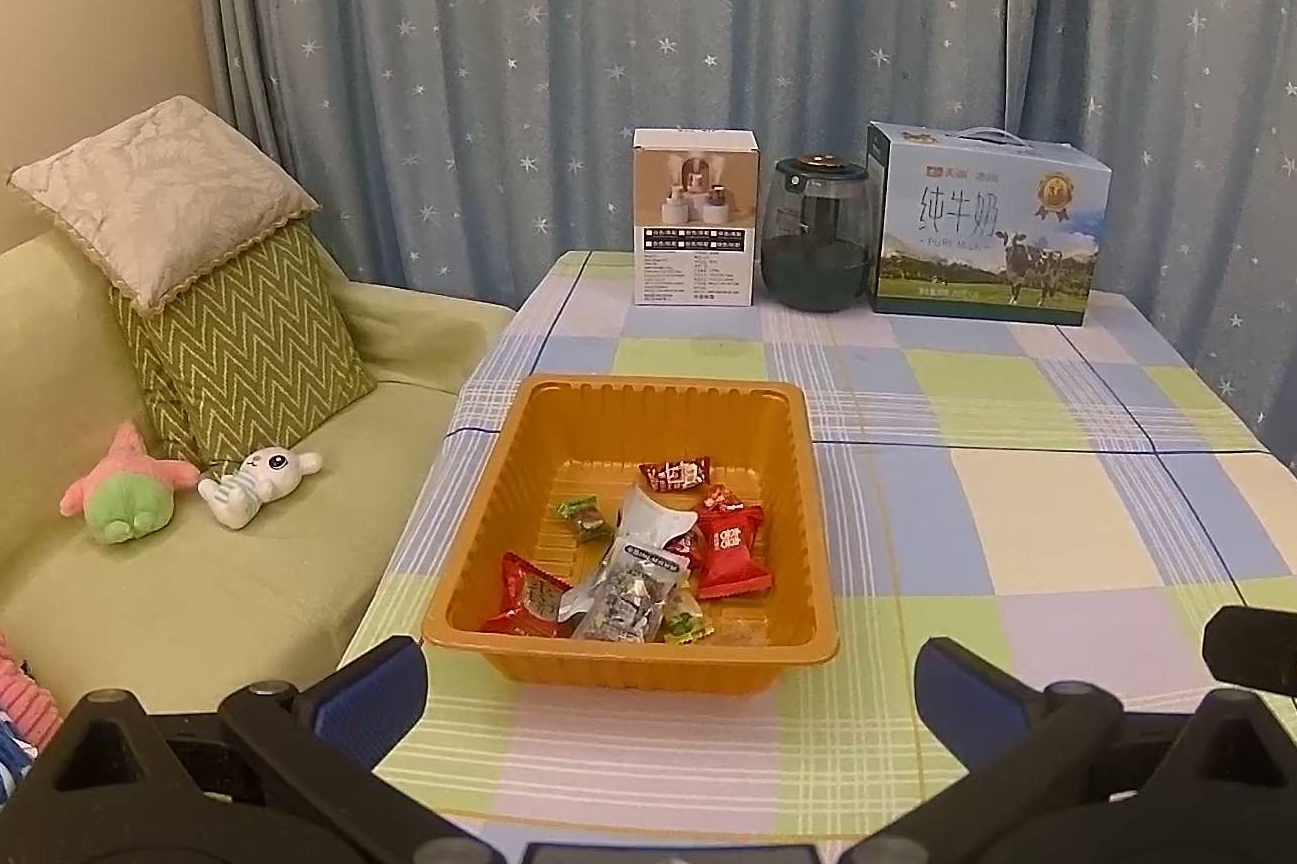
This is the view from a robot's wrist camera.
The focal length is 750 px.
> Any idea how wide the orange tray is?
Just about 21.4 cm.
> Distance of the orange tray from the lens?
Approximately 58.4 cm.
